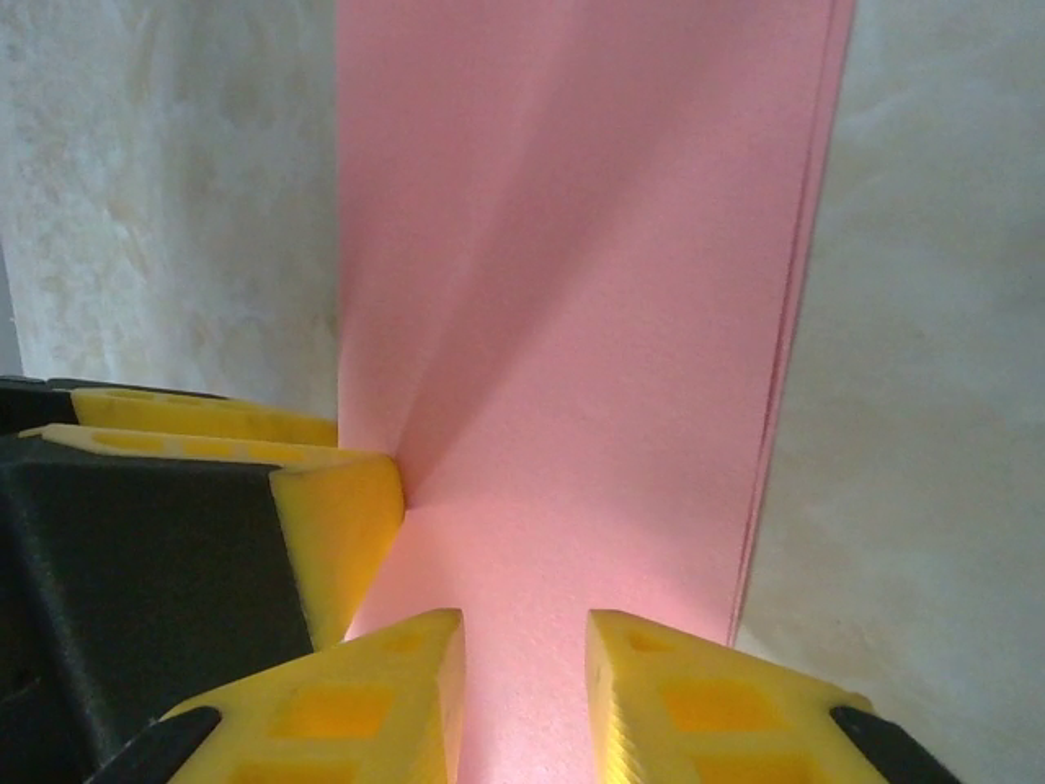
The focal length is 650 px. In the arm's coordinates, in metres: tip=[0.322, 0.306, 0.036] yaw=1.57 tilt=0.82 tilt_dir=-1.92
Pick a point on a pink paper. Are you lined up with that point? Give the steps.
Pink paper: pixel (578, 180)
Where the gripper would land if lowered straight down: (630, 582)
Error right in the picture ≈ -0.011 m
Error up in the picture ≈ 0.067 m
Picture right, in the arm's axes = (cos(yaw), sin(yaw)) = (cos(1.57), sin(1.57)) = (0.001, 1.000)
Picture up, in the arm's axes = (-sin(yaw), cos(yaw)) = (-1.000, 0.001)
Move = error right * picture right + error up * picture up = -0.011 * (0.001, 1.000) + 0.067 * (-1.000, 0.001) = (-0.067, -0.011) m
New position = tip + move = (0.322, 0.306) + (-0.067, -0.011) = (0.255, 0.295) m
Distance to move = sqrt((-0.067)^2 + (-0.011)^2) = 0.068 m
Lined up (within 0.02 m)? 0.068 >= 0.02, so no
